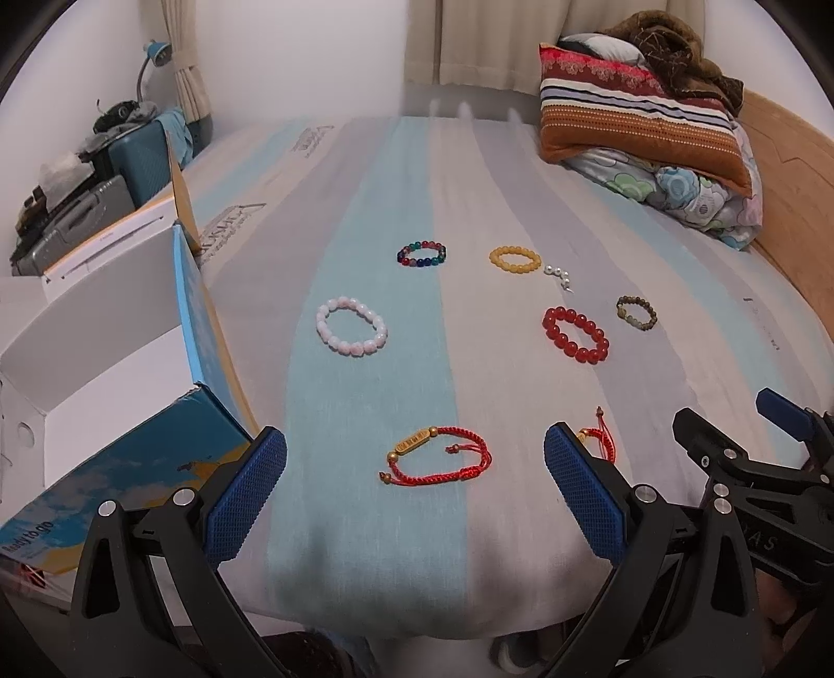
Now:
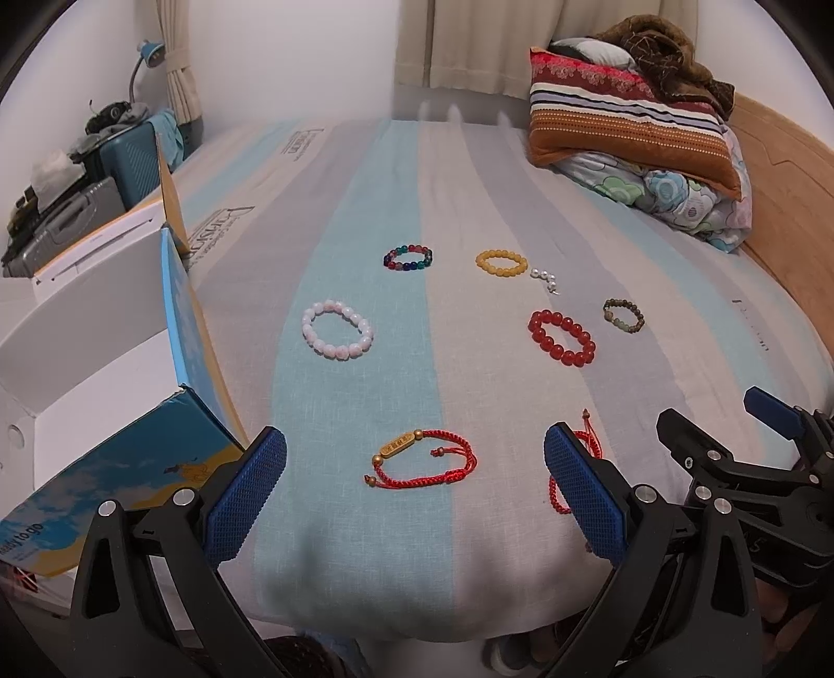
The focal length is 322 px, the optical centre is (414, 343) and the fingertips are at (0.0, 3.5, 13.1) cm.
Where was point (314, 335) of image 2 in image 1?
[328, 332]
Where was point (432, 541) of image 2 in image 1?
[446, 539]
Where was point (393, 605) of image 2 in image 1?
[405, 603]
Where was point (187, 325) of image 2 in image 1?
[201, 323]
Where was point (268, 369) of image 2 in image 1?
[282, 368]
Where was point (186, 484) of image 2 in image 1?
[189, 483]
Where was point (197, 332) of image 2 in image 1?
[211, 330]
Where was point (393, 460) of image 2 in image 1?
[408, 457]
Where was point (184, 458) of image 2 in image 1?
[197, 456]
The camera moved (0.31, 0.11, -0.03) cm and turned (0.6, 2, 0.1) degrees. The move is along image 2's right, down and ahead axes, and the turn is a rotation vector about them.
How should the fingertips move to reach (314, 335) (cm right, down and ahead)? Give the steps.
Same point in image 1: (328, 332)
Lens distortion: small
Corrected for the turn = (328, 332) rotated by (-0.6, -2, -0.1) degrees = (316, 335)
Disparity in x = 316 - 314 = 2 px, too small to triangulate
Depth by eye: about 29.8 cm
Right of the camera: about -9.6 cm
Down from the camera: about -0.7 cm
Offset = (right, down, depth) - fingertips = (-9.6, -0.7, 29.8) - (0.0, 3.5, 13.1) = (-9.6, -4.2, 16.7) cm
Is that point where the fingertips would close? no
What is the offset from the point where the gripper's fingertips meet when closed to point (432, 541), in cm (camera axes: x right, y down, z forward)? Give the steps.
Same point in image 1: (446, 539)
Lens distortion: too large to triangulate
Depth by eye: about 19.1 cm
Right of the camera: about 1.3 cm
Down from the camera: about 13.6 cm
Offset = (right, down, depth) - fingertips = (1.3, 13.6, 19.1) - (0.0, 3.5, 13.1) = (1.3, 10.1, 6.0) cm
Is that point where the fingertips would close? no
